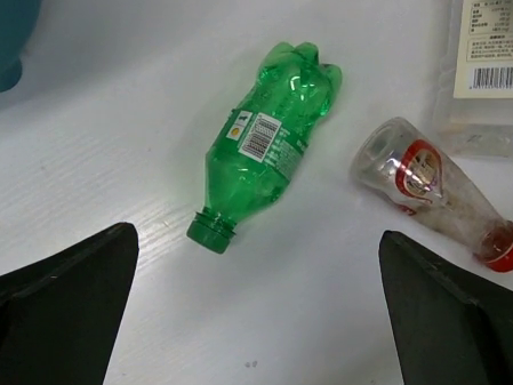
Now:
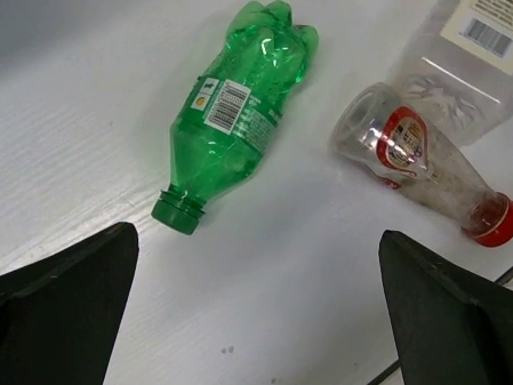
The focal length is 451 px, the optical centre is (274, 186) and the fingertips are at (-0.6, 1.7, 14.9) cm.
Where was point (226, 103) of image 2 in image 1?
[259, 134]
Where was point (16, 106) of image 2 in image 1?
[65, 133]
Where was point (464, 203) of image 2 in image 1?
[476, 230]
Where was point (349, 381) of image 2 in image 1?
out of view
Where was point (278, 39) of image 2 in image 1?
[305, 76]
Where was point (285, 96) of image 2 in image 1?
[310, 128]
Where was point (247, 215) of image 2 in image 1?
[272, 236]
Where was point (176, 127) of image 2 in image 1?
[211, 154]
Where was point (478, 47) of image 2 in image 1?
[491, 90]
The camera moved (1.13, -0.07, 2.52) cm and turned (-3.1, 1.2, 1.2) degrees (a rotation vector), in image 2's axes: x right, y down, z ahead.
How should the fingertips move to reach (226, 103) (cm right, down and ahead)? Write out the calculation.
Match in image 1: (259, 134)
Lens distortion: small
With the camera's turn undone = (259, 134) rotated by (3.1, -1.2, -1.2) degrees = (248, 109)
Parallax in x = 248 - 226 = 22 px
Pixels from centre = 248 - 274 = -26 px
Depth = (focal length * move right - pixels from centre * move ahead) / parallax = (451 * 1.13 - (-26) * 2.52) / 22 = (509.63 - (-65.52)) / 22 = 575.15 / 22 = 26.1 cm
Right of the camera = (x - centre x) * depth / focal length = (226 - 274) * 26.1 / 451 = -2.8 cm
Down from the camera = (y - centre y) * depth / focal length = (103 - 186) * 26.1 / 451 = -4.8 cm
Offset = (right, down, depth) - fingertips = (-2.8, -4.8, 26.1) - (-0.6, 1.7, 14.9) = (-2.2, -6.5, 11.2) cm
Between the fingers? no
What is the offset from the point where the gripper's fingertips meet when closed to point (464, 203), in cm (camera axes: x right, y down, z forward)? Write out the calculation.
Match in image 1: (476, 230)
Lens distortion: small
With the camera's turn undone = (476, 230) rotated by (3.1, -1.2, -1.2) degrees = (465, 201)
Parallax in y = 201 - 203 = -2 px, too small to triangulate
Depth ≈ 31.7 cm
Right of the camera = (x - centre x) * depth / focal length = (464 - 274) * 31.7 / 451 = 13.4 cm
Down from the camera = (y - centre y) * depth / focal length = (203 - 186) * 31.7 / 451 = 1.2 cm
Offset = (right, down, depth) - fingertips = (13.4, 1.2, 31.7) - (-0.6, 1.7, 14.9) = (14.0, -0.5, 16.8) cm
Between the fingers? no
